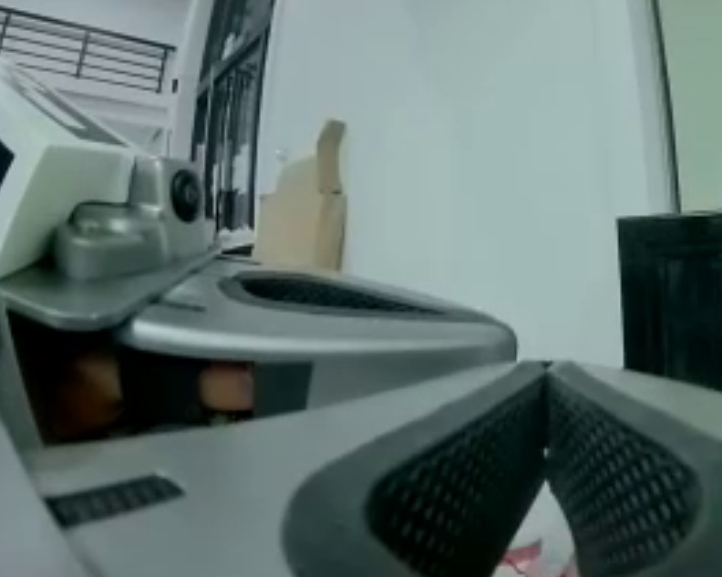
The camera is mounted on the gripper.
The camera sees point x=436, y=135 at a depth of 1.36m.
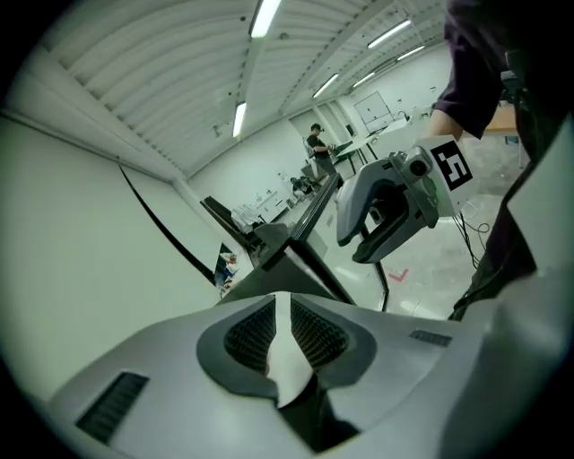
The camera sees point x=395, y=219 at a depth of 0.13m.
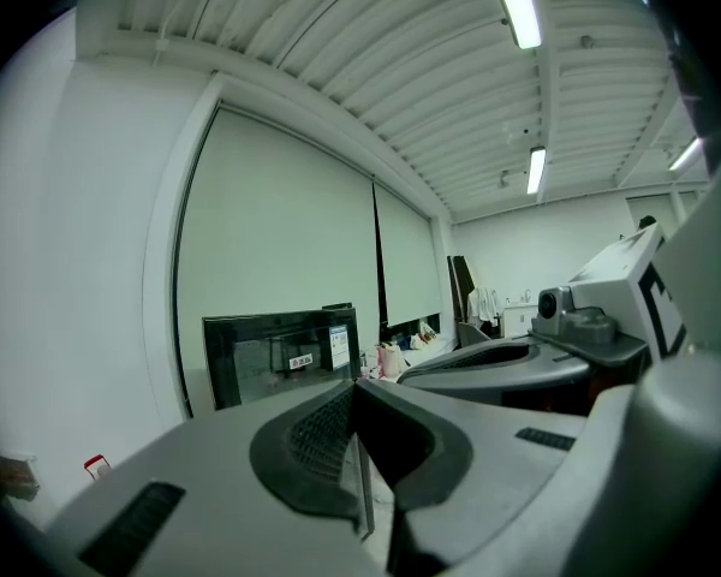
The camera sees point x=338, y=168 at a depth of 1.63m.
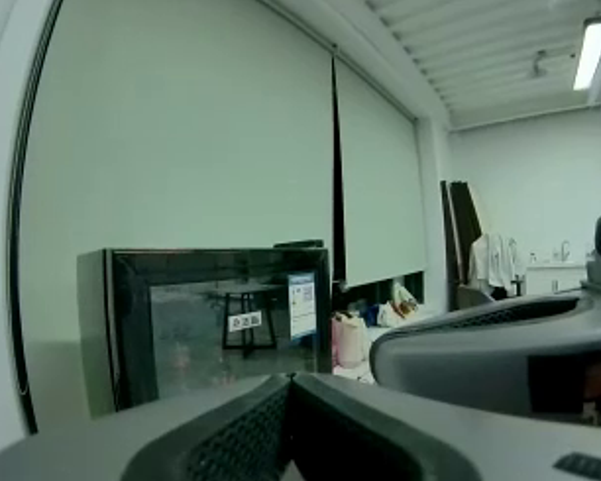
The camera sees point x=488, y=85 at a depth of 2.99m.
